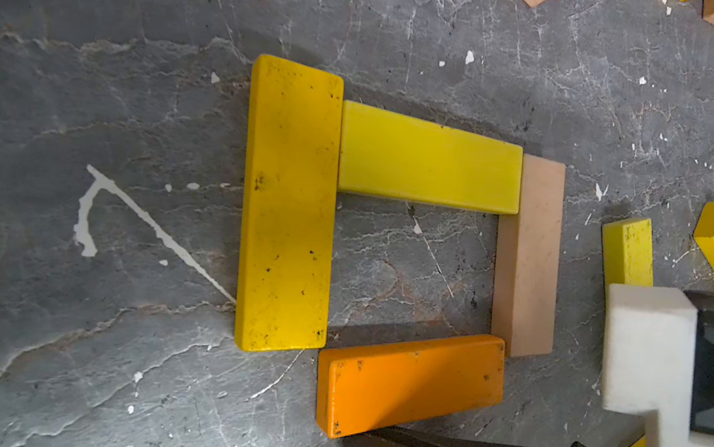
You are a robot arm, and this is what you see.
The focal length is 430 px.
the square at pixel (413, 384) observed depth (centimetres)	16.5
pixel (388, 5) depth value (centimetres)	18.2
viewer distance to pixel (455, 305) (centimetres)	19.4
